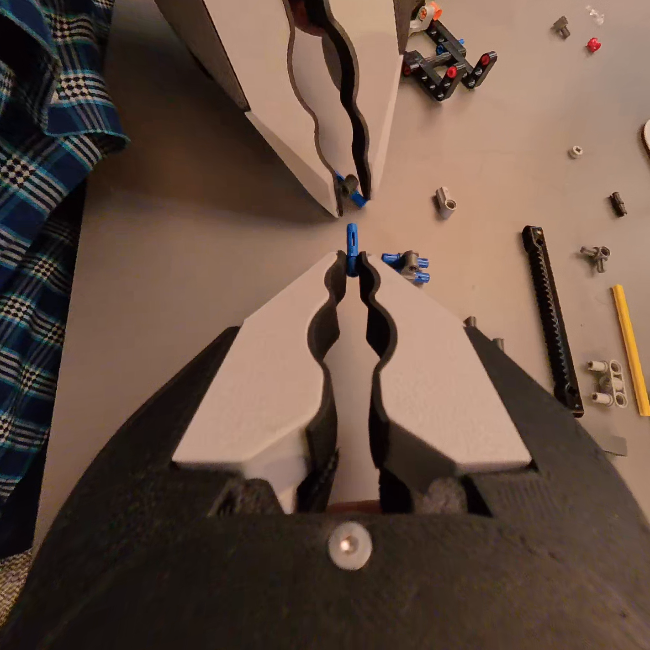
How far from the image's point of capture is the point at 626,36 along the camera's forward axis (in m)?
0.274

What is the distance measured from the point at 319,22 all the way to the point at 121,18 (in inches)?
5.46

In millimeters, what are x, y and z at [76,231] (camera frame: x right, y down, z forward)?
(-111, -44, 174)

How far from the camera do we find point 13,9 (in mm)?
79

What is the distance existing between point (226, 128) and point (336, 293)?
0.418 ft

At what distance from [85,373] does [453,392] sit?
0.137 metres

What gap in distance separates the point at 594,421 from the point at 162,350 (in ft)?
0.660

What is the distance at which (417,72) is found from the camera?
215 mm

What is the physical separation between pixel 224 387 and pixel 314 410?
0.020 m

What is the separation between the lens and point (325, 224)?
0.599ft

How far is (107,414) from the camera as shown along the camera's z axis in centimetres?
14.7

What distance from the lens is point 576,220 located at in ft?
0.685

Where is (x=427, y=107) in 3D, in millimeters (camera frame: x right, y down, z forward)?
(66, -138, 216)

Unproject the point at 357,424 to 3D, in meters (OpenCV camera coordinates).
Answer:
(0.015, 0.041, 0.159)

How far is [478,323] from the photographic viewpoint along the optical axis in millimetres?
181

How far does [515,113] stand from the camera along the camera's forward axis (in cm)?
22.7

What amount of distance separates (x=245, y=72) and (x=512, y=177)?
0.167 meters

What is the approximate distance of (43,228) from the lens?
166 mm
